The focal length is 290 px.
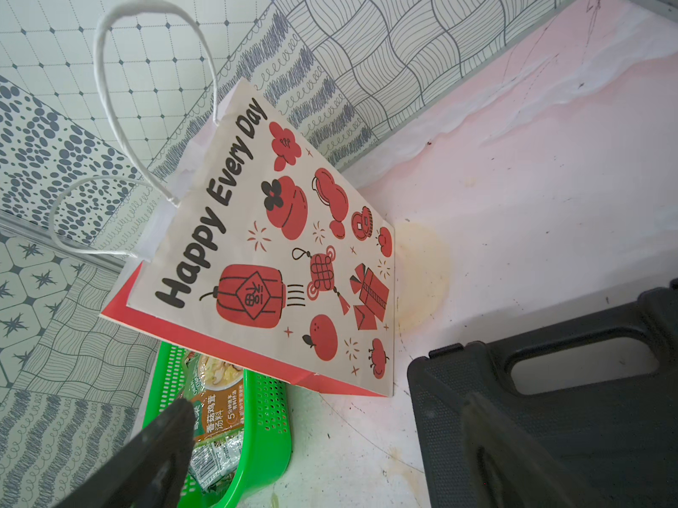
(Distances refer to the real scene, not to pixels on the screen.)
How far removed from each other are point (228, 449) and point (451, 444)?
292 mm

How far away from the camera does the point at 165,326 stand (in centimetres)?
16.9

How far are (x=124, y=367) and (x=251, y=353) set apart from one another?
80.3 cm

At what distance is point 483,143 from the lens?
0.382 metres

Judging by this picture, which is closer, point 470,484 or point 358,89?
point 470,484

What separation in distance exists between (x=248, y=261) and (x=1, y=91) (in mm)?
633

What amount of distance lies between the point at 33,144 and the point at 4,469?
607 millimetres

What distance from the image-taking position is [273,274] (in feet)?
0.732

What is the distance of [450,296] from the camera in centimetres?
32.4

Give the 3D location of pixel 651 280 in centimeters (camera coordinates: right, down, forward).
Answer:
(23.7, 1.8, 23.1)

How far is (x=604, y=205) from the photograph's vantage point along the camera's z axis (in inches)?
10.64

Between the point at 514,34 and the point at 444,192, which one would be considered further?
the point at 514,34

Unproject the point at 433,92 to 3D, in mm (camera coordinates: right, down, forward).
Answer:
(164, -265, 502)

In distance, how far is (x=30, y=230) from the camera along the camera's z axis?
688mm

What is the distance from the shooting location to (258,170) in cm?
23.1

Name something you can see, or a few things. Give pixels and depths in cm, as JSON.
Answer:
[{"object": "black plastic case", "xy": [581, 396], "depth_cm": 17.9}, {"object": "bag", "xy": [272, 246], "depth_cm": 22.7}]

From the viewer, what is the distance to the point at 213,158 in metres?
0.201
